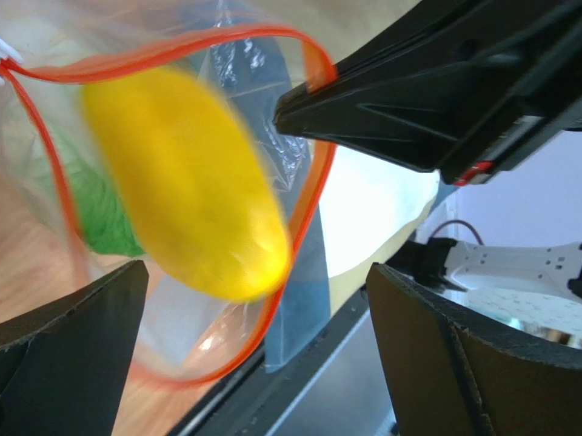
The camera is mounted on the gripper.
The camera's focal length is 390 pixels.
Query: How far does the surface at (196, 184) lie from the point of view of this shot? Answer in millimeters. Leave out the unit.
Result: 170
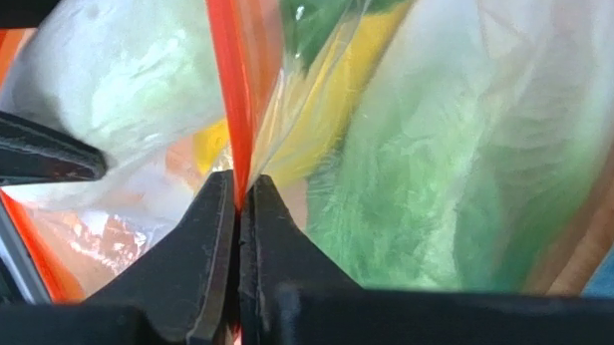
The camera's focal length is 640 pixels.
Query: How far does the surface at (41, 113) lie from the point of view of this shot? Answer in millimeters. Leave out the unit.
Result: 164
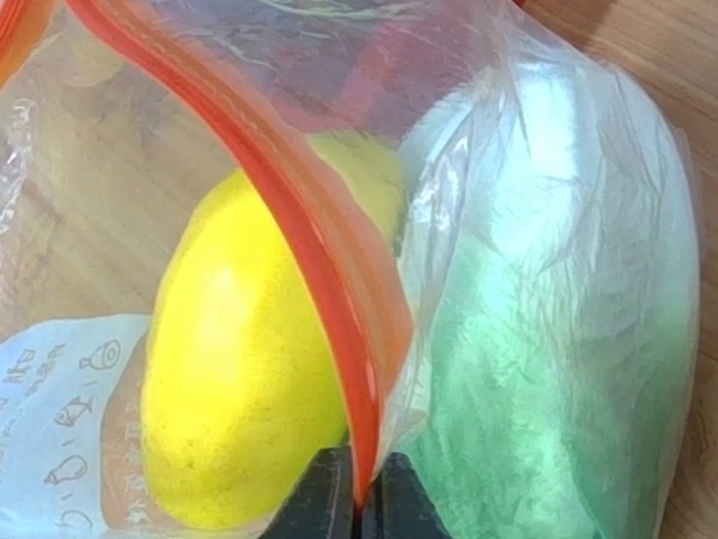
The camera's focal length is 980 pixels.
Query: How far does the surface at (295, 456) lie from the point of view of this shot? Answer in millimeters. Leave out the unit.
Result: 151
